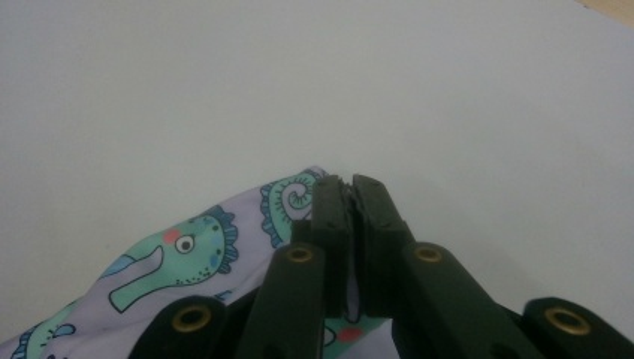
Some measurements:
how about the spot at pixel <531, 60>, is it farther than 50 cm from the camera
no
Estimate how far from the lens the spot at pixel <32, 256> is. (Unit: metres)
0.19 m
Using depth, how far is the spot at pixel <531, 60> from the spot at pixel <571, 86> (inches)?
1 in
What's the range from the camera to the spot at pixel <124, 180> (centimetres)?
21 cm
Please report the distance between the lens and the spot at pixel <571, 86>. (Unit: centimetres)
20 cm
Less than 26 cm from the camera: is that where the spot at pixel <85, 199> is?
yes
